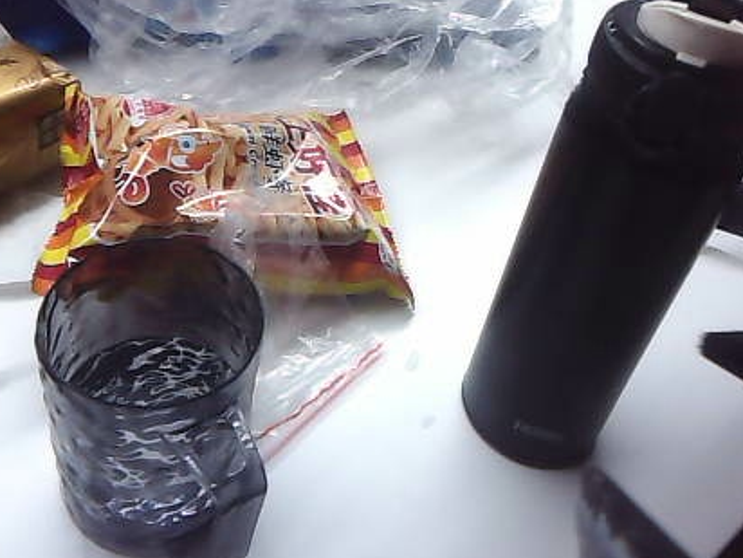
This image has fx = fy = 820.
- TCP lateral offset to the cup at (150, 327): 6.6 cm left
- the cup at (150, 327) depth estimate: 33.2 cm
